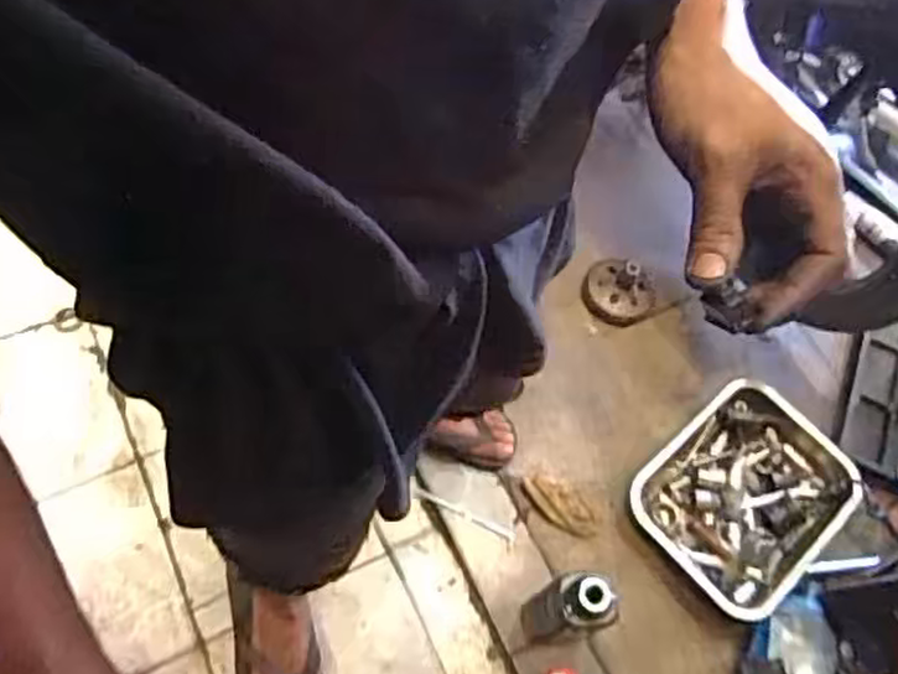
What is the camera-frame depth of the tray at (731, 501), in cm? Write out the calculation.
Opposite edges: (813, 425), (679, 572)
True size parallel to the image plane ≈ 31.2 cm
Size in pixels = √((813 − 679)² + (572 − 425)²) = 199 px
Focal length ≈ 810 px
Depth = focal length × true size / size in pixels = 810 × 31.2 / 199 = 127.0 cm
